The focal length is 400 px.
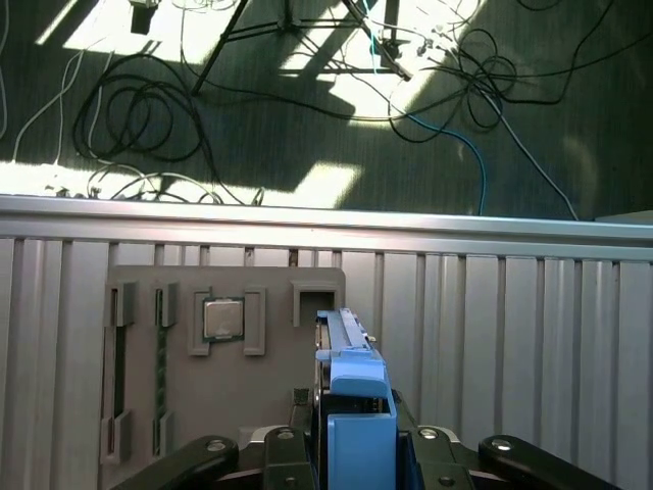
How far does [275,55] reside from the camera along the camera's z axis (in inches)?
48.11

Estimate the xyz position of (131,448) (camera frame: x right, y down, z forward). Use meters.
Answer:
(-0.169, 0.171, 0.344)

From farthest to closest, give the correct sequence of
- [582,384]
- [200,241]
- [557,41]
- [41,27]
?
[557,41] → [41,27] → [582,384] → [200,241]

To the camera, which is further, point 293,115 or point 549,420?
point 293,115

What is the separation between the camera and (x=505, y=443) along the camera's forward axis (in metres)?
0.11

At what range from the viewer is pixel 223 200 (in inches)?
47.24

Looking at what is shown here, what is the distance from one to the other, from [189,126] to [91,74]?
0.33m

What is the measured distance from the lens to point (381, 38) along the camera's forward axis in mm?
1244

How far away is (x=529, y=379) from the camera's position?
0.39 metres

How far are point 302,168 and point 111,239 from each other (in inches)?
35.42

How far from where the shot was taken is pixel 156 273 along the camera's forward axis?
35.1 centimetres

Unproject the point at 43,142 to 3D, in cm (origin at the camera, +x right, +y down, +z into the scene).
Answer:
(-83.0, -31.6, 116.8)

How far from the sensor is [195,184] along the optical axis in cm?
119.6

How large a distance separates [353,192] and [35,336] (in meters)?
0.97

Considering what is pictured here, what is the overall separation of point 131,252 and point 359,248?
207mm

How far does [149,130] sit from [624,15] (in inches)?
61.21

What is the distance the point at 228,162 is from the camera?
1.20 m

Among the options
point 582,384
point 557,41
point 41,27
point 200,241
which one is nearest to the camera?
point 200,241

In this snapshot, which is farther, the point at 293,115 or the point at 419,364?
the point at 293,115

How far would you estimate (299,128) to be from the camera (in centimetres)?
122.2

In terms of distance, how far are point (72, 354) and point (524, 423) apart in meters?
0.42

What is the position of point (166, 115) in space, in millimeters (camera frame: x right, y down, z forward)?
(-477, -401, 1197)

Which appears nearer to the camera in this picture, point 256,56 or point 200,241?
point 200,241
